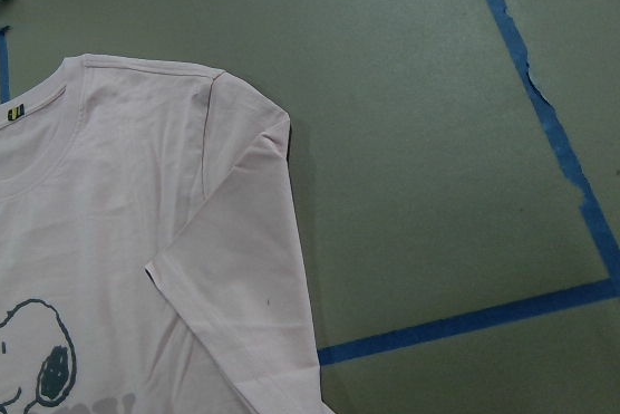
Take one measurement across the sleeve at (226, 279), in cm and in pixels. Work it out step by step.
Actual span ≈ 10.3 cm
Edges: (160, 291), (302, 266)
Span in pixels = √((302 - 160)² + (291 - 266)²) = 144 px
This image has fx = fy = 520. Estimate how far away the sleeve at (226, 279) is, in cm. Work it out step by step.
Depth = focal length × actual span / span in pixels = 520 × 10.3 / 144 = 37.2 cm
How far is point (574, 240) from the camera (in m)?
0.286
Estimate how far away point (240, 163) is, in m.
0.364
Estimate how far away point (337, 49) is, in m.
0.368
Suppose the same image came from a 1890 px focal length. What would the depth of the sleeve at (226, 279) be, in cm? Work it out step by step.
Depth = focal length × actual span / span in pixels = 1890 × 10.3 / 144 = 135.2 cm
